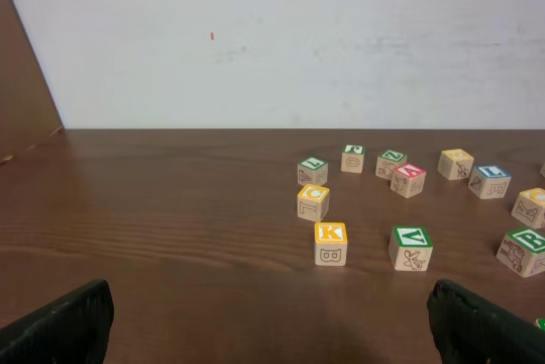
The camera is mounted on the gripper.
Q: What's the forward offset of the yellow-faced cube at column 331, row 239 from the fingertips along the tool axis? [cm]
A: Around 18.5cm forward.
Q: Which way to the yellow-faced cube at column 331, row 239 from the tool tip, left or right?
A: Right, as far as I can tell.
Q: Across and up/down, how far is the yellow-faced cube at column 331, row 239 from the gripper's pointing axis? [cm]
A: Move the gripper 6.1cm right and 11.3cm down.
